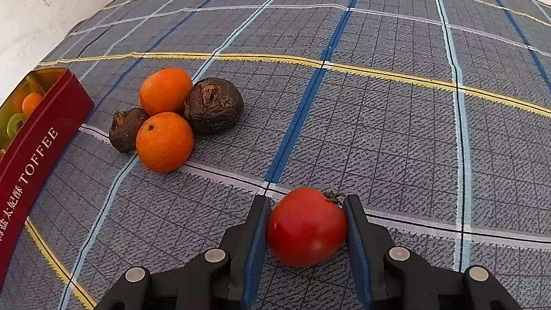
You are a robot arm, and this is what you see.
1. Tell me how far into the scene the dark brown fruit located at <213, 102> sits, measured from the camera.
Maybe 15.6 cm.
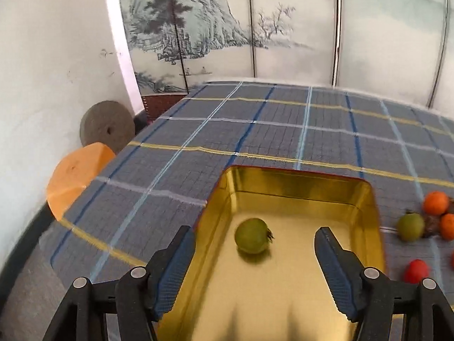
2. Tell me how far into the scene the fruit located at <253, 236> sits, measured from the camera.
Maybe 20.6 cm.
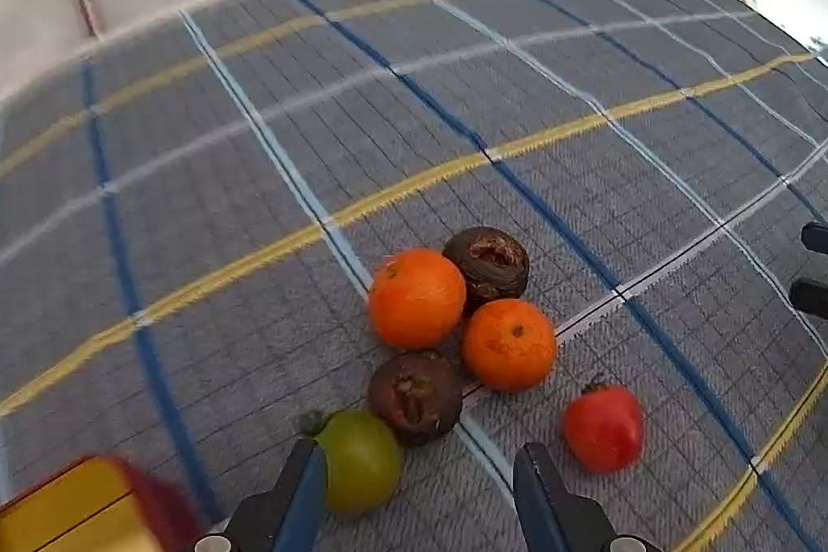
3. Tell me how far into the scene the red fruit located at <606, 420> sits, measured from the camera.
Maybe 16.9 cm.
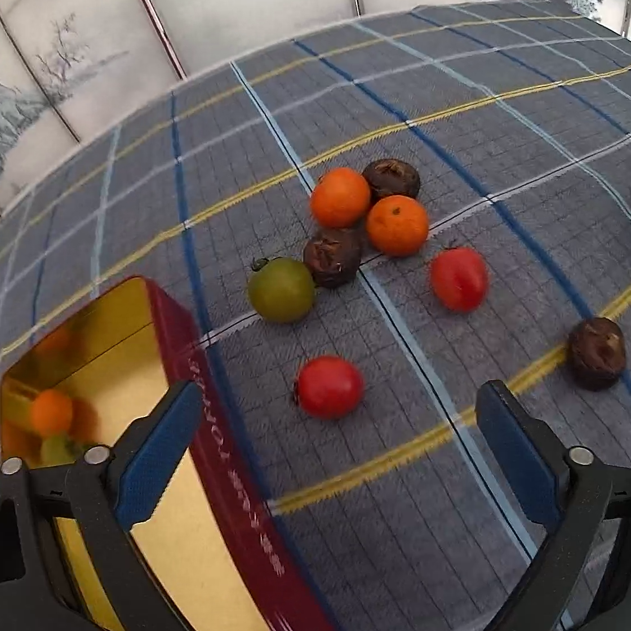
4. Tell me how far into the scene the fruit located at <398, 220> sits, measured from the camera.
Maybe 18.9 cm.
